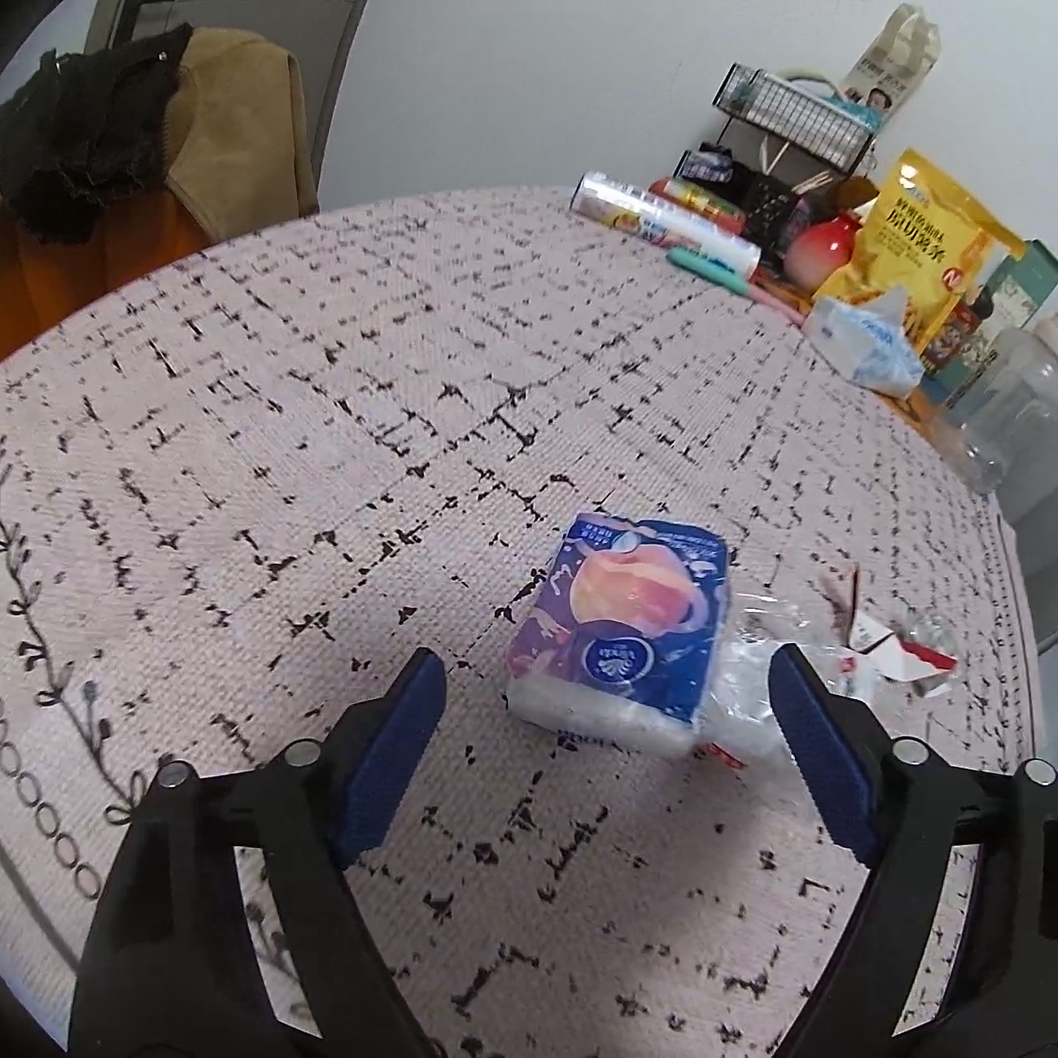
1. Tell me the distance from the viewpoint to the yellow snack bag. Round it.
approximately 19 inches
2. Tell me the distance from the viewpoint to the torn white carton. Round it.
approximately 8 inches
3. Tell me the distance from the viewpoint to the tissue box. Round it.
approximately 16 inches
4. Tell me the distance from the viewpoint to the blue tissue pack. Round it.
approximately 6 inches
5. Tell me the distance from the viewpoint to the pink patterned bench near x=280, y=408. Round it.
approximately 7 inches
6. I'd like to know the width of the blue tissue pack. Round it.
approximately 2 inches
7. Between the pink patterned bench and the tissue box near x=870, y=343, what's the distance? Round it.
approximately 19 inches
